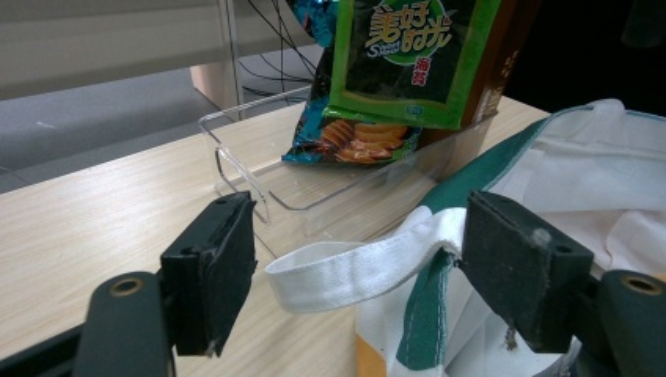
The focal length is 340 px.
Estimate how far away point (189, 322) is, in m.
0.067
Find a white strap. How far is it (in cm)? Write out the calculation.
Position in the image: (333, 274)
Edge pixels: (366, 243), (379, 295)
Apparent size = sqrt((379 - 366)^2 + (295 - 243)^2) = 54 px
Actual size: about 2.3 cm
Distance = focal length * actual size / apparent size = 340 * 2.3 / 54 = 14.5 cm
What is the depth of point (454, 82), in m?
0.277
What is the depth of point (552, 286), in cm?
6.6
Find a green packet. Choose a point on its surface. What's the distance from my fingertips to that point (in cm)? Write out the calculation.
Where the fingertips would meet: at (361, 211), depth: about 11.4 cm
Green packet: at (410, 43), depth: about 26.4 cm
Forward = object depth - fingertip depth = 26.4 - 11.4 = 15.0 cm
Right of the fingertips: about 5.1 cm
Down from the fingertips: about -12.1 cm
Total distance = sqrt(forward^2 + right^2 + down^2) = sqrt(15.0^2 + 5.1^2 + (-12.1)^2) = 19.9 cm
